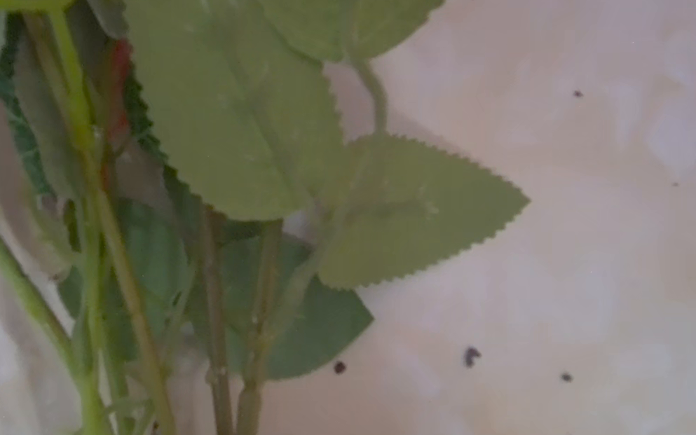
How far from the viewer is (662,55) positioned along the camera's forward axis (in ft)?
0.433

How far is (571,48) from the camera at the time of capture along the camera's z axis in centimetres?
12.9

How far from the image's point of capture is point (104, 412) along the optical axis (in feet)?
0.273

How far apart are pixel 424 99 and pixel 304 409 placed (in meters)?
0.074

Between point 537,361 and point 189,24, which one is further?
point 537,361

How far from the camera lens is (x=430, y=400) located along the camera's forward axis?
0.376 feet

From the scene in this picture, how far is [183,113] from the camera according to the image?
2.92 inches

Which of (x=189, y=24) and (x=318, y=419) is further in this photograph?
(x=318, y=419)

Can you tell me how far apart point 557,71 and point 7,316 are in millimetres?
143

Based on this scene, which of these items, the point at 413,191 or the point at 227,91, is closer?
the point at 227,91

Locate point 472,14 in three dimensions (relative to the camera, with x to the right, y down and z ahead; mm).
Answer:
(27, -45, 127)

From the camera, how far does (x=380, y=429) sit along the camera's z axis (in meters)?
0.112

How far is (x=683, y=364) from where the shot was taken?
0.408 ft

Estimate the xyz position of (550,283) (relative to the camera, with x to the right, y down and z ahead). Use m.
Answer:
(0.043, 0.014, 0.122)

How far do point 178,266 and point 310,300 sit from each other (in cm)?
3.1

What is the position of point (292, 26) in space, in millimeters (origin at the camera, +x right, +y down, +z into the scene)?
(-9, -29, 78)

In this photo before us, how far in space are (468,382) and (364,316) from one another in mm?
27

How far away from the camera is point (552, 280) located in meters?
0.122

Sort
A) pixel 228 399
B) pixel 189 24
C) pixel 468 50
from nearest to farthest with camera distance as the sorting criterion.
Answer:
pixel 189 24 < pixel 228 399 < pixel 468 50

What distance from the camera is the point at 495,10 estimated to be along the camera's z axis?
12.7 centimetres

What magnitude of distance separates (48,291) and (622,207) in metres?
0.135

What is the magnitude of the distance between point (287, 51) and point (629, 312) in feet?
0.311

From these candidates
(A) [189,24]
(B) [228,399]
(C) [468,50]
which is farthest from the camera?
(C) [468,50]
